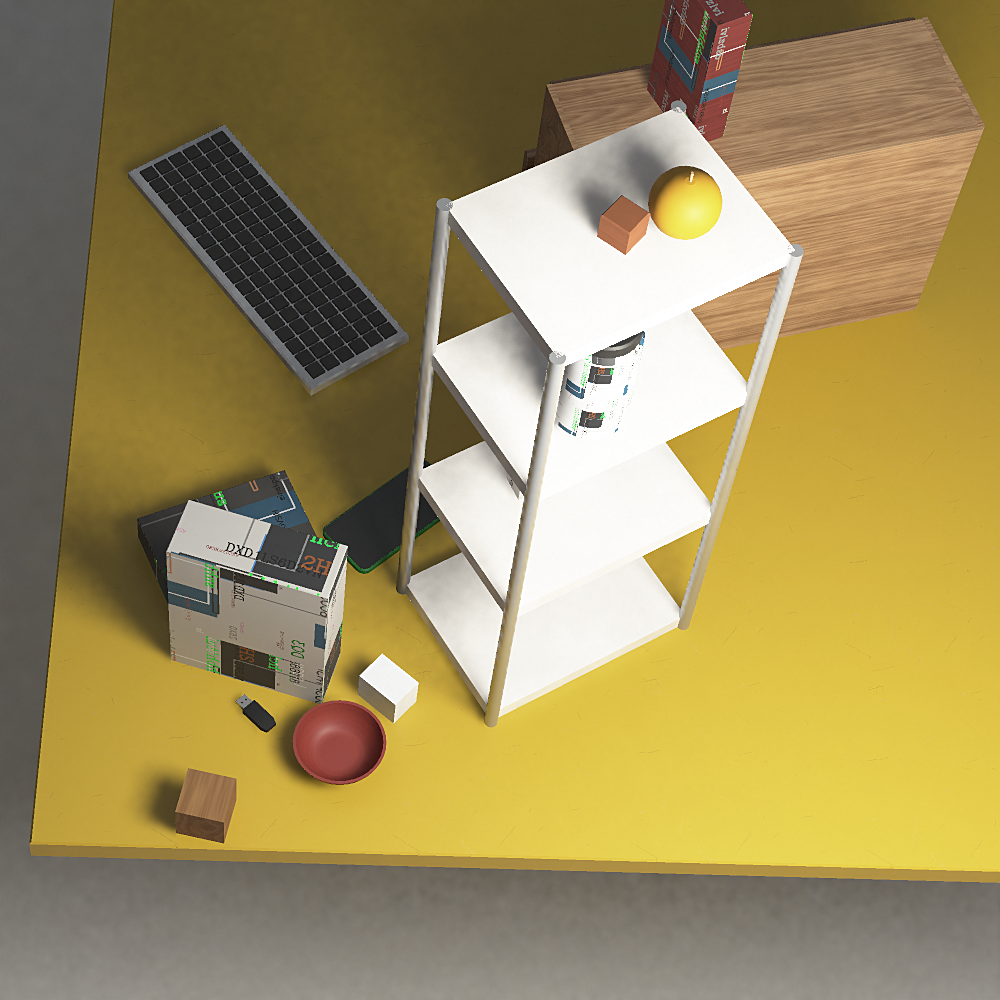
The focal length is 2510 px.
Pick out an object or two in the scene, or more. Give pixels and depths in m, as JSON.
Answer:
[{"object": "box", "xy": [700, 59], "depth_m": 2.426}]

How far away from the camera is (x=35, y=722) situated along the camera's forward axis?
11.127 feet

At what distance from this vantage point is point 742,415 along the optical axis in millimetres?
2250

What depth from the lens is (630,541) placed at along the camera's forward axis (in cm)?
236.8

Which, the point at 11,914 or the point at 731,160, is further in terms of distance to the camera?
the point at 11,914

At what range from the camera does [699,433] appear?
2.708m

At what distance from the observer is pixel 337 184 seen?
2849 mm

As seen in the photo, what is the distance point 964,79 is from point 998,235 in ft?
0.782

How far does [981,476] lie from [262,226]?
0.834m

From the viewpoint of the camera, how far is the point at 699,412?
2.209m

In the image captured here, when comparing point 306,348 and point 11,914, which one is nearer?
point 306,348

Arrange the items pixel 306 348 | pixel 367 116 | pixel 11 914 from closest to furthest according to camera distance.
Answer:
pixel 306 348, pixel 367 116, pixel 11 914

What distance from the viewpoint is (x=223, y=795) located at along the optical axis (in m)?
2.376

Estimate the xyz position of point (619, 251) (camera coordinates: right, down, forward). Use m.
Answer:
(0.097, -0.202, 2.042)

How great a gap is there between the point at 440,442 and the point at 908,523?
50.5cm

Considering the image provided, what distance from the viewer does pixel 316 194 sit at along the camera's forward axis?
2.838 m

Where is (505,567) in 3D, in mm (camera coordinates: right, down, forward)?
(5, 63, 2340)

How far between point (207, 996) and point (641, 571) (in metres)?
0.982
